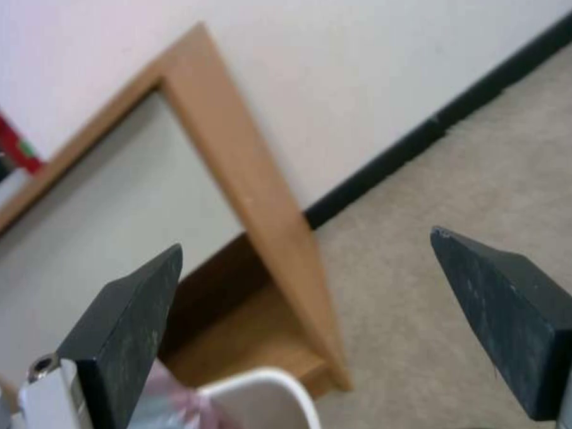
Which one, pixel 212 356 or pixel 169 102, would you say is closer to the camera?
pixel 169 102

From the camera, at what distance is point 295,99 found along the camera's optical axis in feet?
2.338

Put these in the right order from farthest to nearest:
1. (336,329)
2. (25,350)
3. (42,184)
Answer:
1. (336,329)
2. (25,350)
3. (42,184)

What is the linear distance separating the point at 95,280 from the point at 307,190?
0.528 metres

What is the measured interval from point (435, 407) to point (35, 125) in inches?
33.55

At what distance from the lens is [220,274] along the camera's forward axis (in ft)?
2.557

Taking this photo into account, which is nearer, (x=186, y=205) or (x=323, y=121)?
(x=186, y=205)

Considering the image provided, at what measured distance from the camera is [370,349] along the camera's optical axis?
0.536 meters

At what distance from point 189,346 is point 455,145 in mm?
703

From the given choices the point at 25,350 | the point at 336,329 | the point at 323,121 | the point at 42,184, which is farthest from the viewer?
the point at 323,121

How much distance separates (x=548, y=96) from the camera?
661mm

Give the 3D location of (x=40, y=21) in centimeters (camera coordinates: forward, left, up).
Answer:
(58.4, 47.4, 28.0)

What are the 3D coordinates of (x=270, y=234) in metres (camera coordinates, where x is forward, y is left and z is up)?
(0.429, 0.023, -0.021)

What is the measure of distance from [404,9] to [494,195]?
35.2 centimetres

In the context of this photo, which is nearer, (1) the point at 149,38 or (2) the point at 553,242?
(2) the point at 553,242

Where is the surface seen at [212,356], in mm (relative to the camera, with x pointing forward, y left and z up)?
(617, 150, -214)

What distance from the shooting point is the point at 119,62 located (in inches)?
24.69

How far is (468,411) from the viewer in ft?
1.331

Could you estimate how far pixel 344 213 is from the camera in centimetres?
79.9

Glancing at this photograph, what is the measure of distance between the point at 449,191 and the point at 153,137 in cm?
58.7

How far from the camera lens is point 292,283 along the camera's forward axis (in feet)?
1.424

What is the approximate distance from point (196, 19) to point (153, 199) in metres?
0.388

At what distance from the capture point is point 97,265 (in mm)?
379
